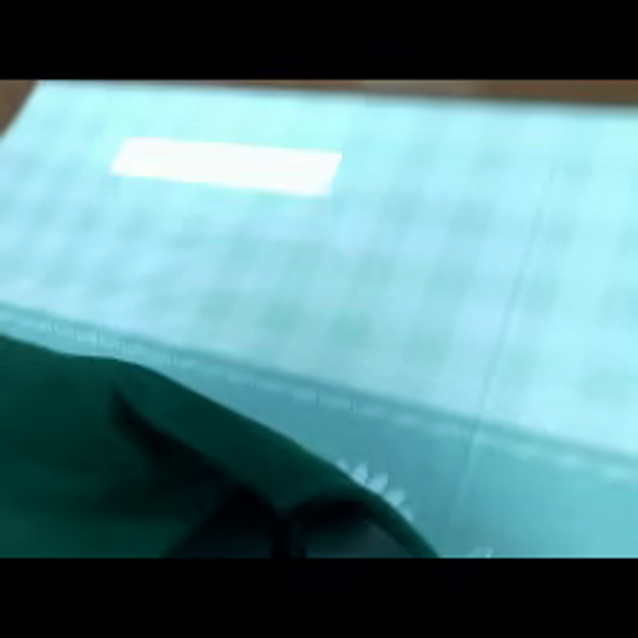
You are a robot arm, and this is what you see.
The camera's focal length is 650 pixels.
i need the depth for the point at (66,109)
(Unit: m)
approx. 0.913 m

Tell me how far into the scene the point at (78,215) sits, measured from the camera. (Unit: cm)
approx. 82.4 cm

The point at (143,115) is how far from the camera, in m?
approx. 0.858 m

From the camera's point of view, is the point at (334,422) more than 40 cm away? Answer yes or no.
yes

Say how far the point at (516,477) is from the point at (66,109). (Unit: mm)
approx. 761 mm

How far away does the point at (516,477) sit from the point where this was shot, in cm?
approx. 53.0 cm

